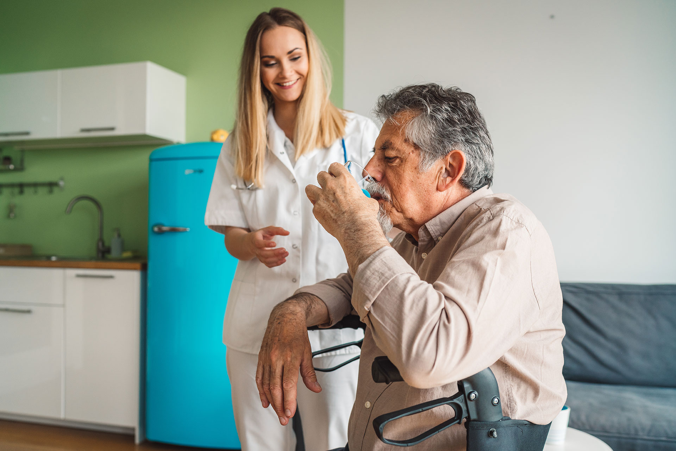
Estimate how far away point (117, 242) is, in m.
3.29
